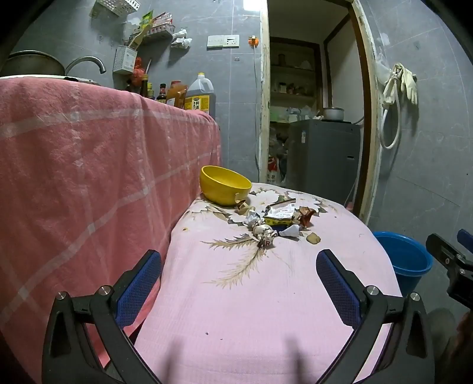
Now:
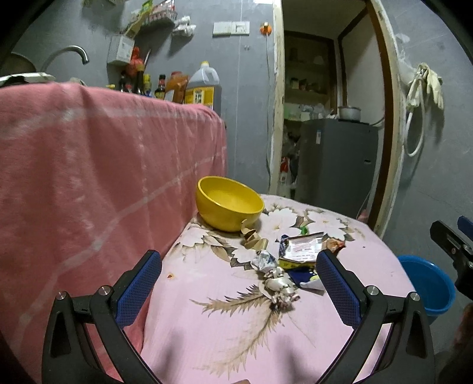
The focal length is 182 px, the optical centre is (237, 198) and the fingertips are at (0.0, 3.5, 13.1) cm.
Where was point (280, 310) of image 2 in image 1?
[265, 247]
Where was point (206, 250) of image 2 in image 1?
[209, 214]
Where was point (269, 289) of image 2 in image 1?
[256, 234]
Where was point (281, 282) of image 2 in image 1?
[264, 227]
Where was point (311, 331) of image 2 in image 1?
[289, 261]
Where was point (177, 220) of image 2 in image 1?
[186, 196]
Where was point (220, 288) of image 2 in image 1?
[222, 235]
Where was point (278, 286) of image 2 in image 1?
[261, 229]
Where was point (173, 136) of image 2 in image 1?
[184, 134]
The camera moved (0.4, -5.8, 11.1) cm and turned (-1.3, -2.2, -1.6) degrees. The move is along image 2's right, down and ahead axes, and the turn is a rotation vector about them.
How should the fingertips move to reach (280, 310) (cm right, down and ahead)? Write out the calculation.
In image 1: (265, 247)
Lens distortion: too large to triangulate
Estimated depth ~ 18.5 cm
Right of the camera ~ 5.2 cm
Down from the camera ~ 13.5 cm
From the fingertips = (right, down, depth) - fingertips = (5.2, 13.5, 18.5) - (0.0, 3.5, 13.1) = (5.2, 10.0, 5.4) cm
If I closed now, would that point be between the fingertips? no
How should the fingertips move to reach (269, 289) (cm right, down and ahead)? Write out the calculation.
In image 1: (256, 234)
Lens distortion: too large to triangulate
Estimated depth ~ 21.8 cm
Right of the camera ~ 4.3 cm
Down from the camera ~ 12.0 cm
From the fingertips = (right, down, depth) - fingertips = (4.3, 12.0, 21.8) - (0.0, 3.5, 13.1) = (4.3, 8.5, 8.7) cm
If I closed now, would that point be between the fingertips? no
